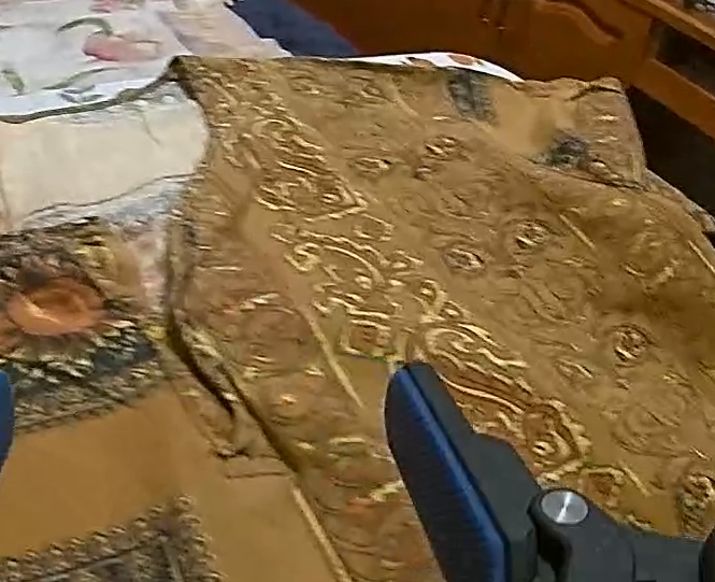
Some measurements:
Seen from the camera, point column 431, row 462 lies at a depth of 9.7cm.
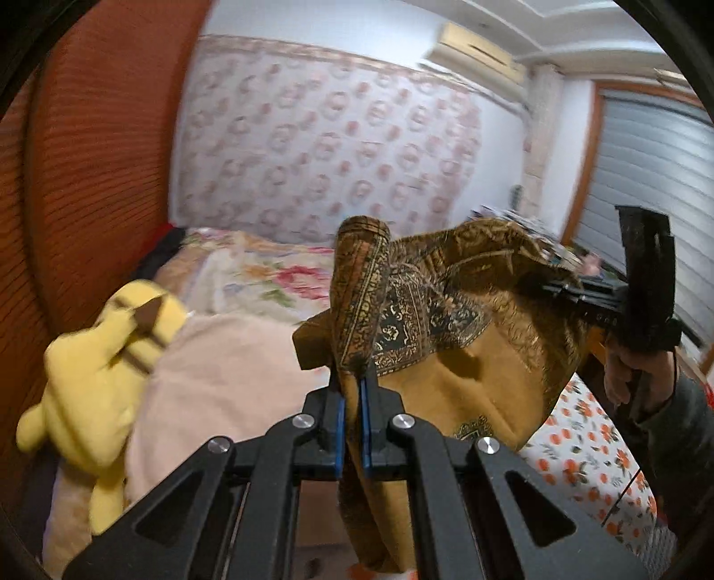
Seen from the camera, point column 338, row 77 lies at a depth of 145.8cm.
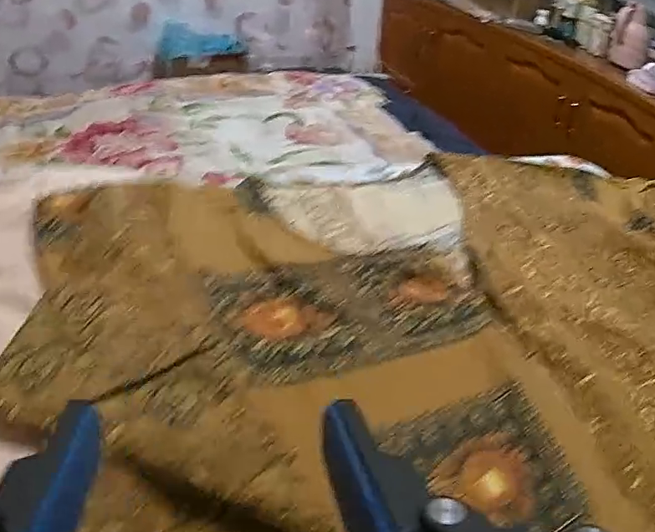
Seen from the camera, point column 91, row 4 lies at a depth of 164.0cm.
